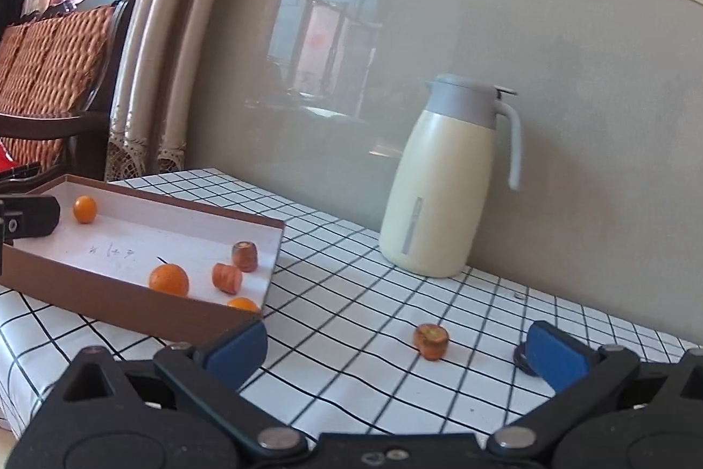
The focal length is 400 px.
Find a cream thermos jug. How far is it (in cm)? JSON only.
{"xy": [439, 189], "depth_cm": 51.9}
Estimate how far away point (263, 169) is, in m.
0.770
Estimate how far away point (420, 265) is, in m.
0.546
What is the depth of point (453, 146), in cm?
50.7
